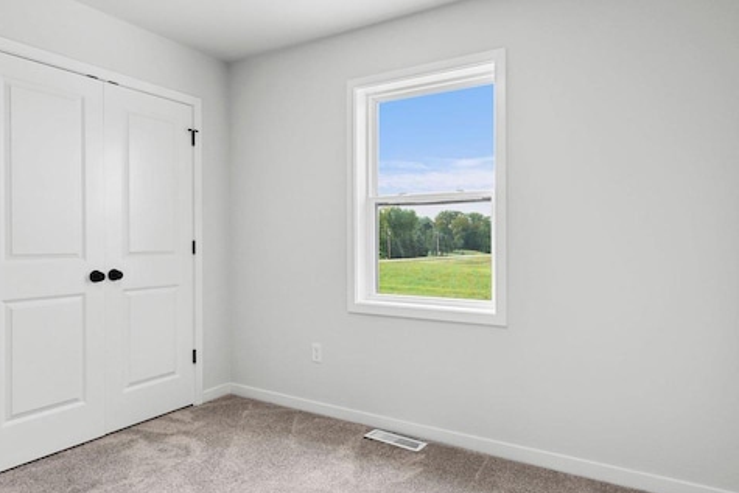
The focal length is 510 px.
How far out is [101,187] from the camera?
3.01 metres

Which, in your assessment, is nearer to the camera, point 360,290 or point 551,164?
point 551,164

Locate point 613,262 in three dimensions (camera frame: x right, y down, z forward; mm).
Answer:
(1178, 73, 2463)

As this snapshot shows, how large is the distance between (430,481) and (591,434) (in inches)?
32.7

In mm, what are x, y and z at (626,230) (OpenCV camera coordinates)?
(1222, -76, 2428)

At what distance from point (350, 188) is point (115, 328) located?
1.70 meters

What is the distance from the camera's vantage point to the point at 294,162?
11.7 ft

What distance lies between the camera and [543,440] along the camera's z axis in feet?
8.74

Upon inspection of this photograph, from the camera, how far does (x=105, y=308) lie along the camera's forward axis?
120 inches

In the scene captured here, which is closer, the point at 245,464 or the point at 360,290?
the point at 245,464

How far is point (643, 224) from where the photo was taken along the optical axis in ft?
7.83

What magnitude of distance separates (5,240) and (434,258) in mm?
2343

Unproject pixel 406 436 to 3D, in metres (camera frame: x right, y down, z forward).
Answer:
(0.22, 1.13, 3.07)

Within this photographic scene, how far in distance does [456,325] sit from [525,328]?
0.39 m

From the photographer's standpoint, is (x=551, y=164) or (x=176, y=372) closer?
(x=551, y=164)

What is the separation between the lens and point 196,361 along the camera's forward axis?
3.67 m

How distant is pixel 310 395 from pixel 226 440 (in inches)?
27.2

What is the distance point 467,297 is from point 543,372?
62 centimetres

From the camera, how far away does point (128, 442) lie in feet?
9.74

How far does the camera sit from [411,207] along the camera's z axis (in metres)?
3.26

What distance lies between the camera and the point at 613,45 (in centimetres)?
243
